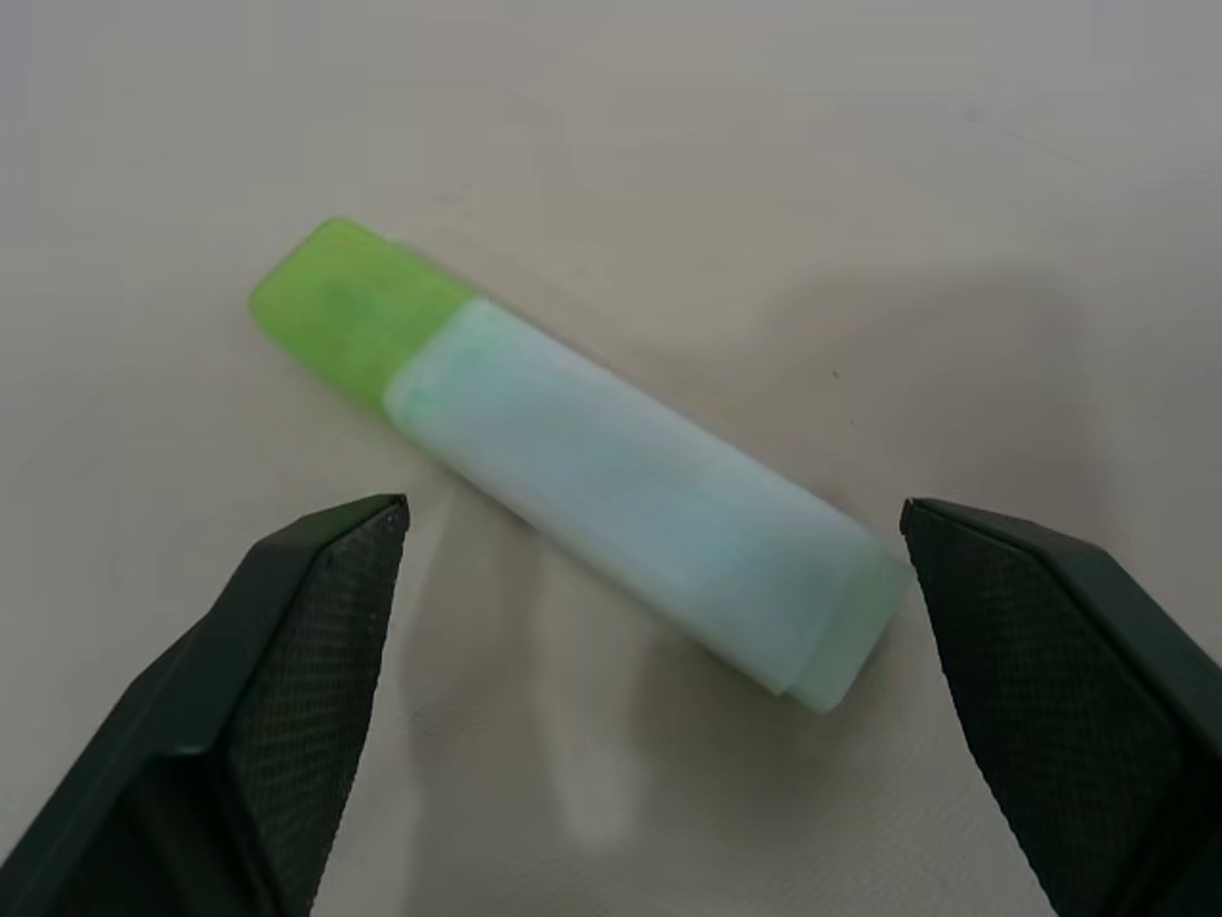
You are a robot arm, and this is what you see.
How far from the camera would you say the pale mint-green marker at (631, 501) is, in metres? Around 0.102 metres.
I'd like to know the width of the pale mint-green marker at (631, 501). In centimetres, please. Around 2.5 centimetres.
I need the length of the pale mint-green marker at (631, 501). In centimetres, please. Around 10.7 centimetres.
